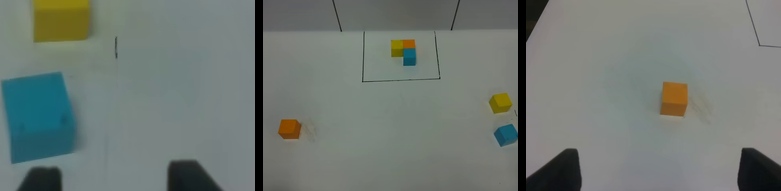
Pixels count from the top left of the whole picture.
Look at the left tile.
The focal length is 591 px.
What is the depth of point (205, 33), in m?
0.47
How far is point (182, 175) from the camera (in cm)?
10.9
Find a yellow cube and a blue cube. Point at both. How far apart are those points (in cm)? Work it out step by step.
Yellow cube: at (60, 4), depth ≈ 42.0 cm
Blue cube: at (37, 114), depth ≈ 36.4 cm
Difference in the image plane ≈ 7.3 cm
Depth difference = 42.0 − 36.4 = 5.6 cm
Total distance = √(difference in the image plane² + depth difference²) = √(7.3² + 5.6²) = 9.2 cm
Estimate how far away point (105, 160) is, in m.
0.39
